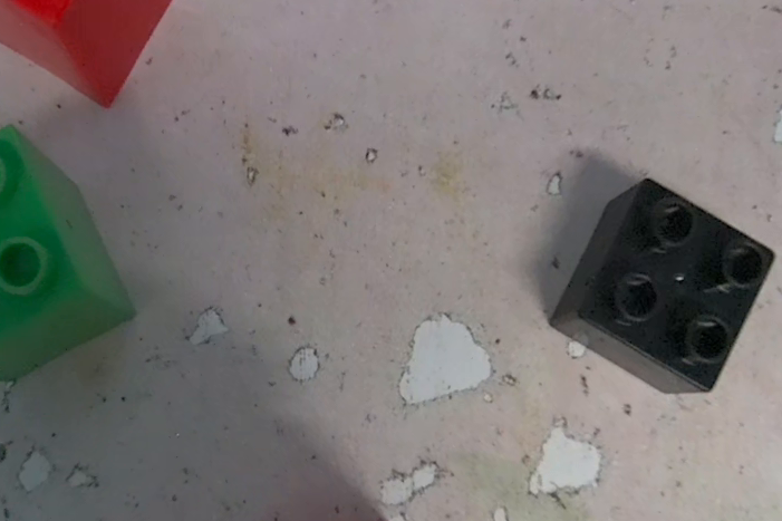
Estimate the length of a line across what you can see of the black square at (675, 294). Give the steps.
Real span ≈ 3.4 cm
Edges: (587, 248), (741, 329)
Span in pixels = √((741 − 587)² + (329 − 248)²) = 174 px
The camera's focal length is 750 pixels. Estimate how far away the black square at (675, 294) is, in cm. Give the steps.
Depth = focal length × real span / span in pixels = 750 × 3.4 / 174 = 14.7 cm
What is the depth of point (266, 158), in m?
0.171
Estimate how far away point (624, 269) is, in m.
0.153
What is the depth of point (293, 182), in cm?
17.1
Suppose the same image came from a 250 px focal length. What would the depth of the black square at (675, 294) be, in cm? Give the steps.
Depth = focal length × real span / span in pixels = 250 × 3.4 / 174 = 4.9 cm
